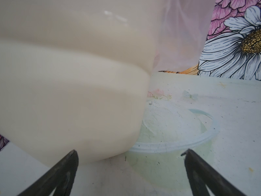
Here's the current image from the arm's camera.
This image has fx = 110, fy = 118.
How far off is the spot at (157, 171) from the spot at (203, 163) in cm?
=> Roughly 13 centimetres in a straight line.
Determine whether the spot at (256, 16) is positioned at a distance of less than 70 centimetres from the camera.
=> yep
What is the distance between the camera and the spot at (187, 98) in cm?
=> Roughly 32 centimetres from the viewpoint.
How long would a straight line from the spot at (242, 115) to the spot at (256, 16) be in cm?
=> 27 centimetres or so.
How much distance lies between the spot at (187, 98) and the spot at (154, 129), point to point in cm?
=> Straight line: 15 centimetres.
Need depth of the spot at (225, 119) from the camera. [cm]
=> It's roughly 27 centimetres from the lens.
From this vantage point, how far off is the spot at (242, 115) in cm?
=> Depth: 28 centimetres.
How far is the spot at (154, 129) from where the picture was taken in cm?
=> It's 24 centimetres away.
